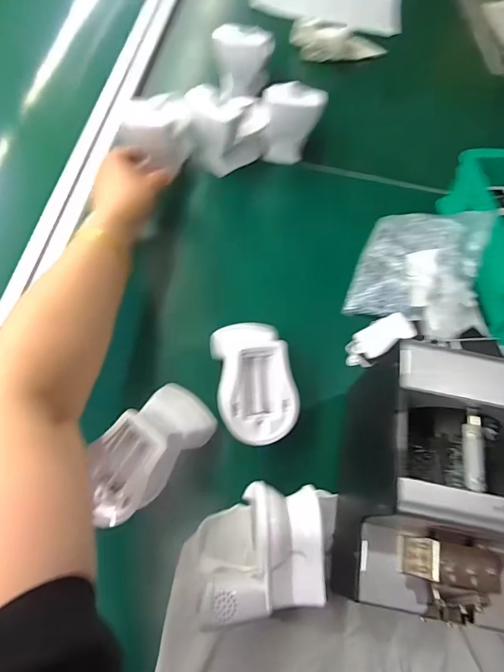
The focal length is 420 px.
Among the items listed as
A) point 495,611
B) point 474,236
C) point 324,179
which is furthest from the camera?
point 324,179

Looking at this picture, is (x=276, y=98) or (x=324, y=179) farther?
(x=324, y=179)

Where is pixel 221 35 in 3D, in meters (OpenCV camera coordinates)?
(-0.039, -0.376, 0.522)

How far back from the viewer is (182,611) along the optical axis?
0.343 meters

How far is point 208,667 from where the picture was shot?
0.329 metres

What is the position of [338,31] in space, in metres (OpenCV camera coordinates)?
(0.131, -0.461, 0.631)

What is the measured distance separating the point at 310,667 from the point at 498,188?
55.6 centimetres

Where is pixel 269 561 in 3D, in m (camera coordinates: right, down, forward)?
(0.014, 0.171, 0.315)

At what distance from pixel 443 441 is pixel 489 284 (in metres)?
0.216

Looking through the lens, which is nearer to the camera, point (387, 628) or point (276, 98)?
point (387, 628)

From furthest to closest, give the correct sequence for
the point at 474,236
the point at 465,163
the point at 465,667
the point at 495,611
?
the point at 465,163 → the point at 474,236 → the point at 465,667 → the point at 495,611

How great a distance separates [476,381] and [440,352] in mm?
33

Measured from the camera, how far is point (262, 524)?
32.5 centimetres

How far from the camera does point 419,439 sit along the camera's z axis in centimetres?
36.8

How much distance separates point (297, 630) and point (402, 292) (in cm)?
35.1

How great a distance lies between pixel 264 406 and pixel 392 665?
0.233 metres

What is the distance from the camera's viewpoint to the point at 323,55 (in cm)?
64.9

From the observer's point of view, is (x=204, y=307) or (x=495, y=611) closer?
(x=495, y=611)

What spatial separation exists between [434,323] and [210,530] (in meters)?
0.315

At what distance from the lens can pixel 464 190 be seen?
1.628 feet

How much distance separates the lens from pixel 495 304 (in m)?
0.460

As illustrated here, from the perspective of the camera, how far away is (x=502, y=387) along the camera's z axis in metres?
0.301

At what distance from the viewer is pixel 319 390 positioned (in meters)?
0.449
